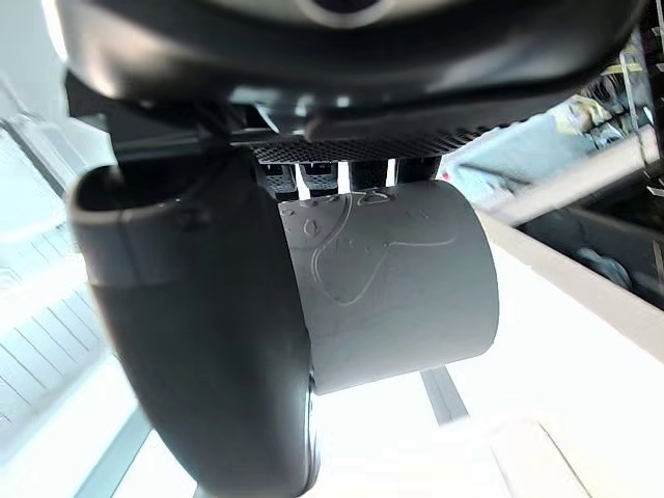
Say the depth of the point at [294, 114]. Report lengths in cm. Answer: 5.3cm
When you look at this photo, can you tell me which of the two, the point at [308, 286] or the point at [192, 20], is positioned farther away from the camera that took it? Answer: The point at [308, 286]
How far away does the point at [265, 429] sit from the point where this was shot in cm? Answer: 6.1cm
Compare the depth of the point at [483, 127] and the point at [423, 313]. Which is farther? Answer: The point at [423, 313]
